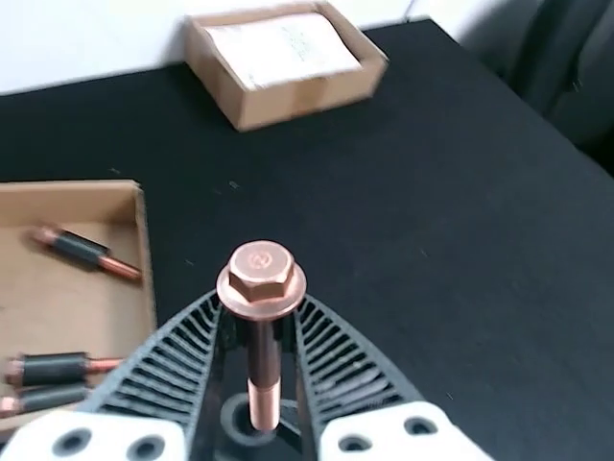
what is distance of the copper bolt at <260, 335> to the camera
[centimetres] 11.8 cm.
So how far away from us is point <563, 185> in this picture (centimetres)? 52.9 cm.
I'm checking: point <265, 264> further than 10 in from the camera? No.
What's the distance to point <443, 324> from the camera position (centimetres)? 38.2 cm.
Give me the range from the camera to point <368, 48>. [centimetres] 53.5 cm.
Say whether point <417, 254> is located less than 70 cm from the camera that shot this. Yes.
